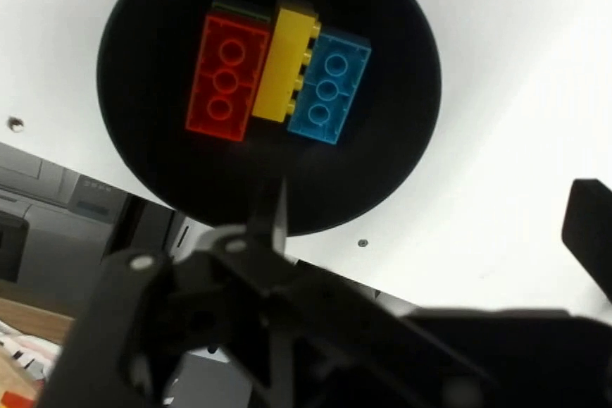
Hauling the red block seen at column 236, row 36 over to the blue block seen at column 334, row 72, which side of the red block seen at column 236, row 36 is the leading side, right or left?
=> Right.
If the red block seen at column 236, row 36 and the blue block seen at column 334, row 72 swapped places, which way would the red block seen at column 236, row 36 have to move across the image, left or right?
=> Right.
